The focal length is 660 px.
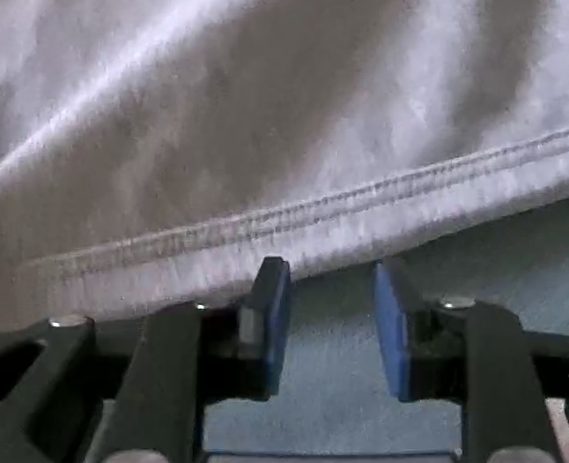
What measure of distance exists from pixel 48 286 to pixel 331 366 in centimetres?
9.1

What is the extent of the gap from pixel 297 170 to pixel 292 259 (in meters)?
0.025

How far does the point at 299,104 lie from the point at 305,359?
2.78 inches

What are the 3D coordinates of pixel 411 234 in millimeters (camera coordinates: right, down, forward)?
(33, 1, 171)

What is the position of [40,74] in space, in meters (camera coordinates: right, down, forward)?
(-0.083, -0.051, 0.209)

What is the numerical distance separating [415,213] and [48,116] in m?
0.122

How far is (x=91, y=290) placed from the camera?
19.4 cm

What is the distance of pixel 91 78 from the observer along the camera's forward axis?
203 millimetres

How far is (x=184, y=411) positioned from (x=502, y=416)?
0.123 ft

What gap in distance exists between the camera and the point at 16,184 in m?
0.204

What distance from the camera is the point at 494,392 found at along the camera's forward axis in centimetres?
8.0

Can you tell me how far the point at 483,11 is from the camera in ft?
0.566

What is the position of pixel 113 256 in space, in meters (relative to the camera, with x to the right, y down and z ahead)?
(-0.051, 0.008, 0.193)

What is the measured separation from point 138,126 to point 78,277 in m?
0.050

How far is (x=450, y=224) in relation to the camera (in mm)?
169

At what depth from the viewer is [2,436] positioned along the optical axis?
0.068m

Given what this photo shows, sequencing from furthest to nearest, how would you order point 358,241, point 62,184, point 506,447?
point 62,184
point 358,241
point 506,447

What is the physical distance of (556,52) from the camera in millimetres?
166

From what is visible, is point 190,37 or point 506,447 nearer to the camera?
point 506,447

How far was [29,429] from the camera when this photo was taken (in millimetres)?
71

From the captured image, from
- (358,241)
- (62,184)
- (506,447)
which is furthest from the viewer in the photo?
(62,184)

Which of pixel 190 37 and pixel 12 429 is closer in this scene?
pixel 12 429
